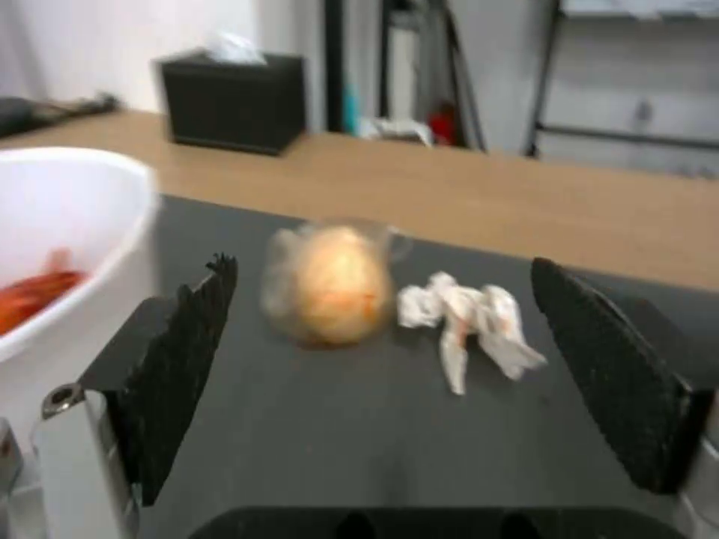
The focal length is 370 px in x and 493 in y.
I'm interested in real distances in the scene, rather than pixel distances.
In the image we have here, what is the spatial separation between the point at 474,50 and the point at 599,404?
2805mm

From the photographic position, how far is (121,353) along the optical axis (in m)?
0.079

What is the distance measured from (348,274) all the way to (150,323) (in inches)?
7.29

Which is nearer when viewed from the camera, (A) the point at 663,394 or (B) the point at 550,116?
(A) the point at 663,394

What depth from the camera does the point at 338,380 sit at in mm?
263

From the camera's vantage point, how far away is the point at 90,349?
0.178 meters

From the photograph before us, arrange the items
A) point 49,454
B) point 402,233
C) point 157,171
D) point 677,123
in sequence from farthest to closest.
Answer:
point 677,123 > point 157,171 > point 402,233 > point 49,454

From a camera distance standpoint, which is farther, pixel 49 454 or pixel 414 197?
pixel 414 197

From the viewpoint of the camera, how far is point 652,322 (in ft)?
0.280

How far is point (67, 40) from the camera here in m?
0.724

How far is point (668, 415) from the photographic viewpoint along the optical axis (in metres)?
0.073

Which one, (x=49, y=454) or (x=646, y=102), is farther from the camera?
(x=646, y=102)

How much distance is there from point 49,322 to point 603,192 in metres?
0.592

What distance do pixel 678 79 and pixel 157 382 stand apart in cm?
308.6

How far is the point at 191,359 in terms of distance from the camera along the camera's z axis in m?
0.095

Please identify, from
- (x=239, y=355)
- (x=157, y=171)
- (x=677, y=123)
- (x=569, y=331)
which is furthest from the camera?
(x=677, y=123)

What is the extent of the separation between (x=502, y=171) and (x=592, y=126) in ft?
7.983

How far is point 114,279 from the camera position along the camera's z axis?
7.20 inches

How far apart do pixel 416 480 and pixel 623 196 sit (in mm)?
464

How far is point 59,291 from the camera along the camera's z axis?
26.8 centimetres

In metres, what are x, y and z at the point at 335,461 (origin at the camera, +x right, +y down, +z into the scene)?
(-0.015, 0.087, 0.219)

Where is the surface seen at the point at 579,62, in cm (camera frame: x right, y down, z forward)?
(143.2, -100.8, 235.0)

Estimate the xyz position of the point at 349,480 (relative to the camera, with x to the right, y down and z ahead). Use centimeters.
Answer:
(-0.6, 9.2, 21.1)
